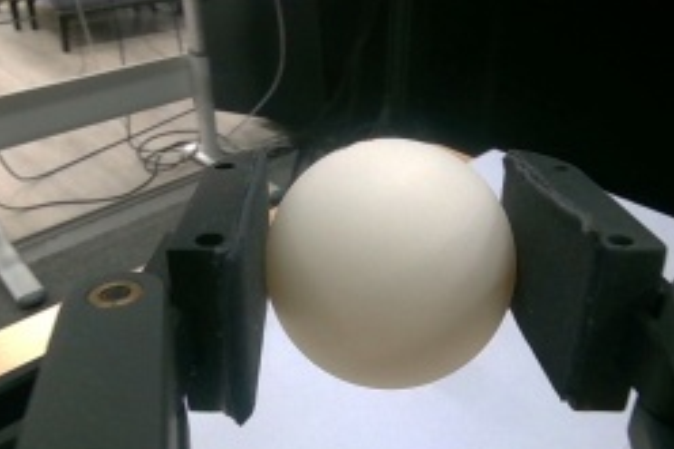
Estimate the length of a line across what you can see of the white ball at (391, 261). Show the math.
True size ≈ 4.7 cm
Endpoints: (391, 140), (391, 387)
Size in the image = 387 - 140 = 247 px
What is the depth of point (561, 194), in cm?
9.4
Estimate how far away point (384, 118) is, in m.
1.708
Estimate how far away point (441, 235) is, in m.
0.101
